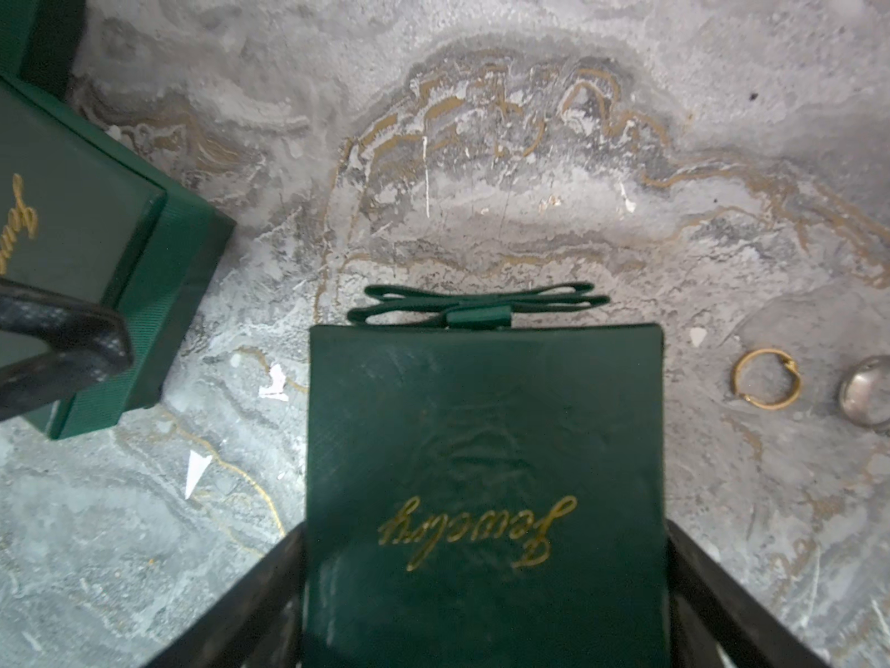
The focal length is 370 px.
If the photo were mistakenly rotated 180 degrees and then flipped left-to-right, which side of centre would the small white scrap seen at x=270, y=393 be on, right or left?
Left.
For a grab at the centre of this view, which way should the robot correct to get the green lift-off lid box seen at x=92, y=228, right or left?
Left.
